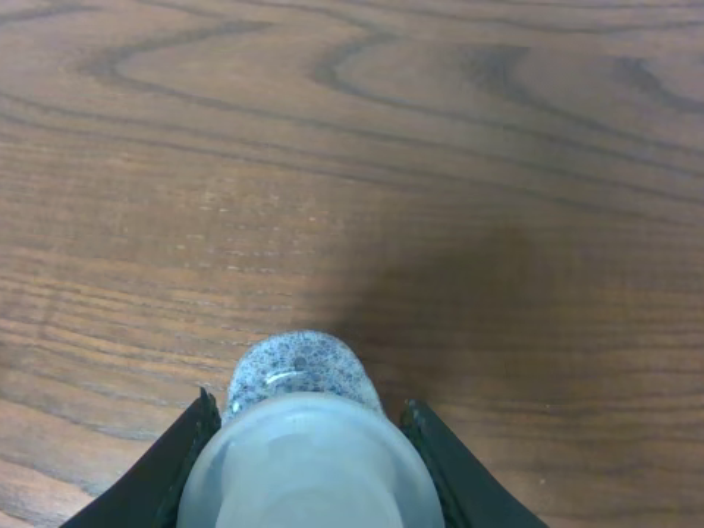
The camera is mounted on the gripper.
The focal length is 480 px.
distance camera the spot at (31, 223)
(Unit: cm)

24.0cm.

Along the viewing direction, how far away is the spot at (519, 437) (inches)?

About 8.5in.

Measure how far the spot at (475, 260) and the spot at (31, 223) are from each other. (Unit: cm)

Approximately 23.3cm.

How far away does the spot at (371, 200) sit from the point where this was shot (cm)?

Close to 24.8cm.

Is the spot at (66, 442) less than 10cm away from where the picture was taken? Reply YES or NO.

NO

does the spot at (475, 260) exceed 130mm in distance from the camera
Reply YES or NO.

YES

